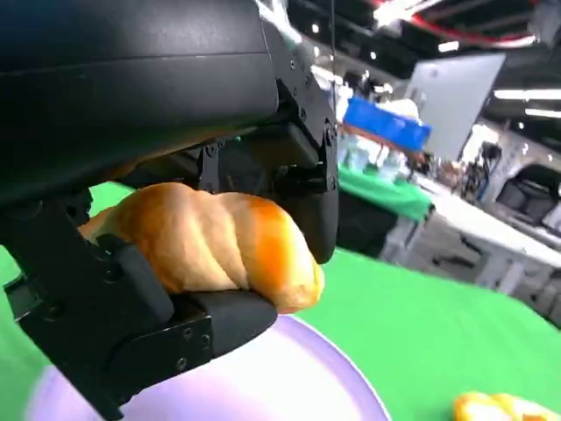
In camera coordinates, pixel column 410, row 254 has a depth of 0.92 m.
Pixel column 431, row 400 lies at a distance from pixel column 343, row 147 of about 0.64 m.
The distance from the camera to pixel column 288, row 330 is 0.28 m.
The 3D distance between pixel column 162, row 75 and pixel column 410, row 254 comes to 0.94 m.
